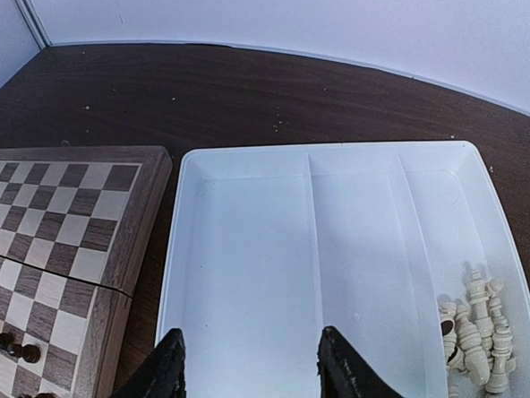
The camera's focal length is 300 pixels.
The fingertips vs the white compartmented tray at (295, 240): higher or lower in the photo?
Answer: lower
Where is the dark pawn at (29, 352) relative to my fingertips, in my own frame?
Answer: left by 6.7 in; down by 4.1 in; forward by 1.4 in
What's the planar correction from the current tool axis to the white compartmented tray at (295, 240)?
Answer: right by 1.4 in; down by 2.1 in
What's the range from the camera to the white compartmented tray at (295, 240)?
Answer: about 9.4 in
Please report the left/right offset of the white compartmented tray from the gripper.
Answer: right by 1.4 in
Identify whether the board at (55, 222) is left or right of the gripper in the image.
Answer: left
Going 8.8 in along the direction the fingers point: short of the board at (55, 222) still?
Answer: nope
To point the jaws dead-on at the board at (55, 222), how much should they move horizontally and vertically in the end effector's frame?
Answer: left by 7.2 in; down by 1.9 in
